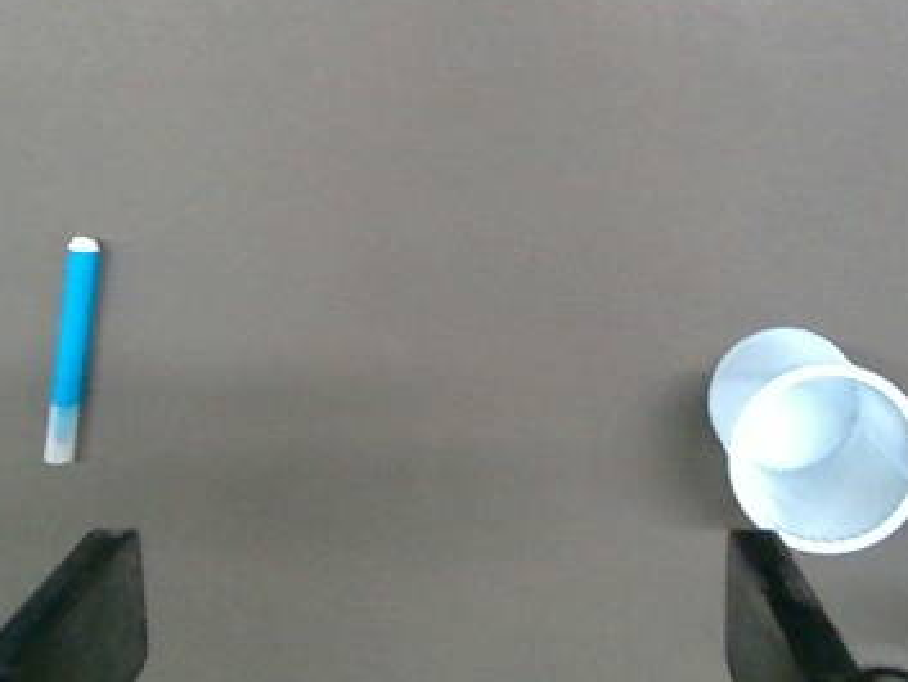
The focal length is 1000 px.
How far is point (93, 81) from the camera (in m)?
0.555
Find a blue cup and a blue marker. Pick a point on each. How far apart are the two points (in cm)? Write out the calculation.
Blue cup: at (819, 451), depth ~ 54.3 cm
Blue marker: at (75, 346), depth ~ 56.8 cm
Gap across the image ~ 42.0 cm
Depth gap = 56.8 - 54.3 = 2.5 cm
Total distance = sqrt(gap across the image**2 + depth gap**2) = sqrt(42.0**2 + 2.5**2) = 42.1 cm
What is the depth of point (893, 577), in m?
0.560
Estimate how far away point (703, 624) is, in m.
0.571
